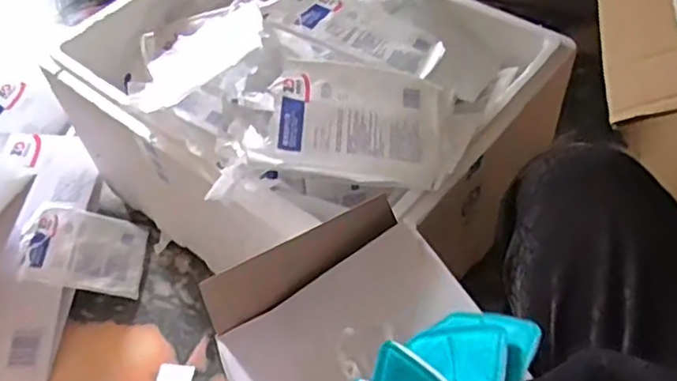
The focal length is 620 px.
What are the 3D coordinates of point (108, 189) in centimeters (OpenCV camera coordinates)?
(-38.6, -0.2, 104.1)

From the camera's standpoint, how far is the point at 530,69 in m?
0.754

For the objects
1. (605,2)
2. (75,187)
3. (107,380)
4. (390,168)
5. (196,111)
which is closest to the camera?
(605,2)

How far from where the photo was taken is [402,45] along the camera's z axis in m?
0.695

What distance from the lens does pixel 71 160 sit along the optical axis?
1.047 m

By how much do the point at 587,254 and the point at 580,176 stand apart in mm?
54

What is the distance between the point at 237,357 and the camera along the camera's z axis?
19.33 inches

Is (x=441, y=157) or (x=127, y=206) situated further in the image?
(x=127, y=206)

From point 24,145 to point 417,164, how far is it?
2.525 ft

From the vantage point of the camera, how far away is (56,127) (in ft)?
3.657

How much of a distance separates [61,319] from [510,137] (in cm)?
67.9

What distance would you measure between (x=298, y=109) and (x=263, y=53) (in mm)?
143

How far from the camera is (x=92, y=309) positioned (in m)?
0.938

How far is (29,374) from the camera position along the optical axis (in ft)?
2.868

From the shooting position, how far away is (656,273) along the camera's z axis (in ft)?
1.309

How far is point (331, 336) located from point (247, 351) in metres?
0.069

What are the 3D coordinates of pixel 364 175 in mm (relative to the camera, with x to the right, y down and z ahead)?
(24, -15, 593)

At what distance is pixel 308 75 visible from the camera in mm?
630

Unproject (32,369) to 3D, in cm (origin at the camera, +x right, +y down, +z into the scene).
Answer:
(-43.1, 25.2, 87.6)

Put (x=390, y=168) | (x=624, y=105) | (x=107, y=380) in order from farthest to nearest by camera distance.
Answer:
(x=107, y=380) → (x=390, y=168) → (x=624, y=105)

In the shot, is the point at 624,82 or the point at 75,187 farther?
the point at 75,187

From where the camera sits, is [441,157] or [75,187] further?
[75,187]

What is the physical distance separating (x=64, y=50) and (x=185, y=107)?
22.4 cm
